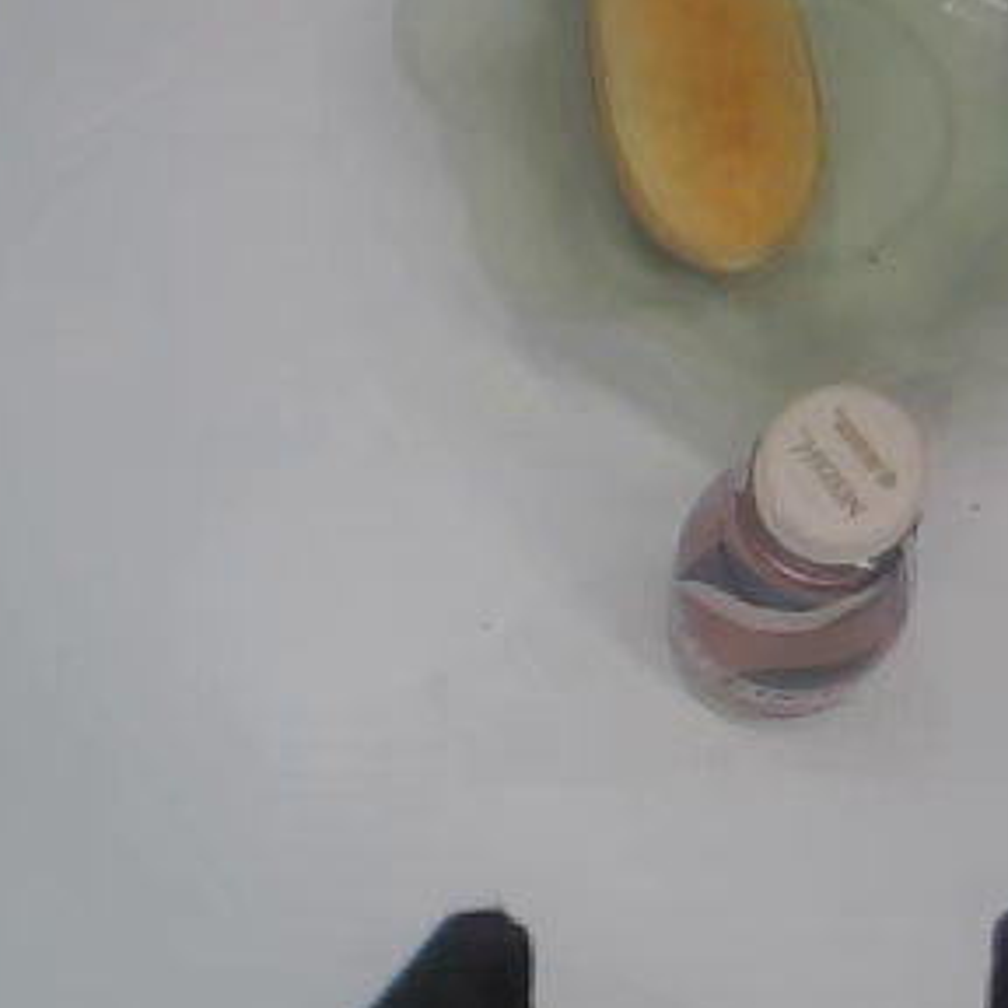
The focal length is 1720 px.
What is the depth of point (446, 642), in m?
0.470
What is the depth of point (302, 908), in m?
0.453
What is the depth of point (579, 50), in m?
0.485
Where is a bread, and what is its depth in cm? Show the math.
Position in the image: (708, 96)
Edges: (597, 75), (807, 37)
Apparent size = √((807 − 597)² + (75 − 37)²) = 213 px
True size ≈ 5.6 cm
Depth = focal length × true size ÷ apparent size = 1720 × 5.6 ÷ 213 = 45.2 cm
